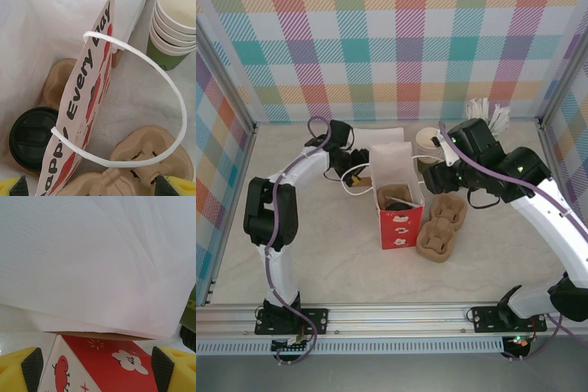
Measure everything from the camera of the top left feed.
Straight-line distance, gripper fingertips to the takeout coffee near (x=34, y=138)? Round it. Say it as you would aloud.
Twenty-three centimetres.
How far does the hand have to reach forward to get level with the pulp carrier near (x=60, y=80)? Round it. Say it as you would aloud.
Thirty-two centimetres.
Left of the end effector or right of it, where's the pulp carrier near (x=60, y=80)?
Left.
